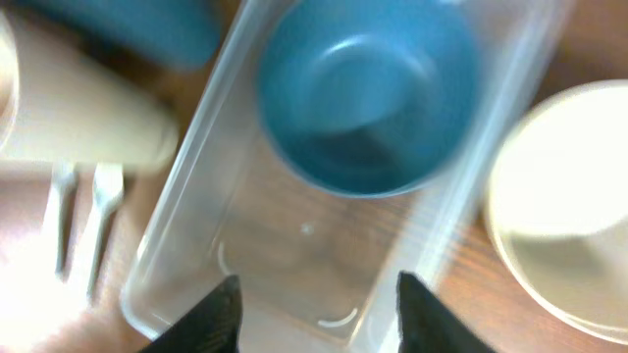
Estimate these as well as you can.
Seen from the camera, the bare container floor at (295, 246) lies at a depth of 0.307 metres.
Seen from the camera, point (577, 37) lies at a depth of 0.281 metres.
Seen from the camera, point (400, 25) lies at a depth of 0.280 metres.
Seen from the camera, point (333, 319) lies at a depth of 0.298 metres.
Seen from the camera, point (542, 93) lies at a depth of 0.282 metres.
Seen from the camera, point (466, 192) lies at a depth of 0.283 metres.
